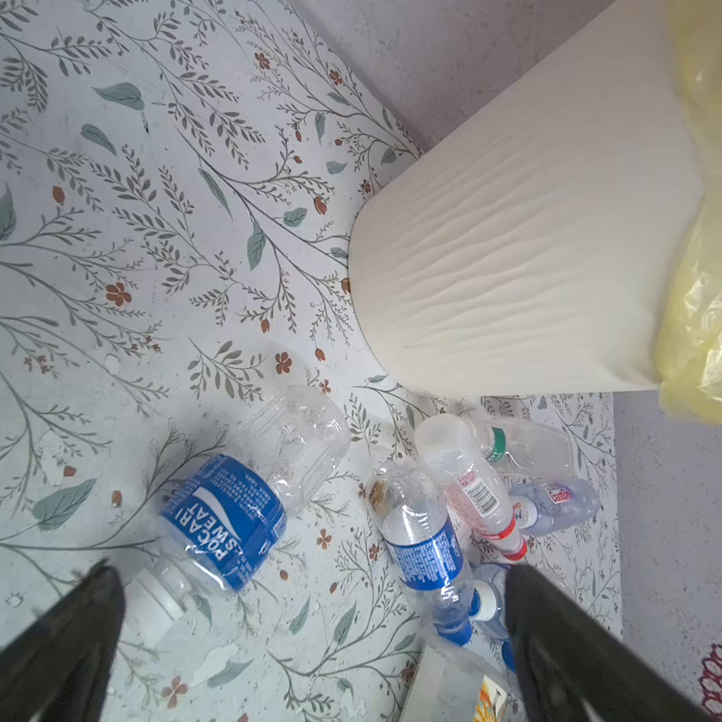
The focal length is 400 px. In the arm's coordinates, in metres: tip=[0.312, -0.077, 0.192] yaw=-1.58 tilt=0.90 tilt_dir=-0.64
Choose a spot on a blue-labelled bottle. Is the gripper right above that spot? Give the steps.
Blue-labelled bottle: pixel (222, 520)
Going straight down, the gripper lands at: (125, 510)
Gap right in the image ≈ 0.035 m
Gap up in the image ≈ -0.003 m
Image right, in the arm's axes = (cos(yaw), sin(yaw)) = (cos(-1.58), sin(-1.58)) = (-0.009, -1.000)
Image up, in the arm's axes = (-sin(yaw), cos(yaw)) = (1.000, -0.009)
Move = gap right * image right + gap up * image up = 0.035 * (-0.009, -1.000) + (-0.003) * (1.000, -0.009) = (-0.003, -0.035) m
Target = tip + move = (0.312, -0.077) + (-0.003, -0.035) = (0.309, -0.112) m
Length of the move = sqrt((-0.003)^2 + (-0.035)^2) = 0.035 m
Lined up (within 0.02 m)? 0.035 >= 0.02, so no
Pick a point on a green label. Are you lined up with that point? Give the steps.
Green label: pixel (499, 434)
Going straight down, the gripper lands at: (125, 510)
Gap right in the image ≈ 0.356 m
Gap up in the image ≈ 0.046 m
Image right, in the arm's axes = (cos(yaw), sin(yaw)) = (cos(-1.58), sin(-1.58)) = (-0.009, -1.000)
Image up, in the arm's axes = (-sin(yaw), cos(yaw)) = (1.000, -0.009)
Move = gap right * image right + gap up * image up = 0.356 * (-0.009, -1.000) + 0.046 * (1.000, -0.009) = (0.043, -0.356) m
Target = tip + move = (0.312, -0.077) + (0.043, -0.356) = (0.355, -0.433) m
Length of the move = sqrt(0.043^2 + (-0.356)^2) = 0.359 m
Lined up (within 0.02 m)? 0.359 >= 0.02, so no
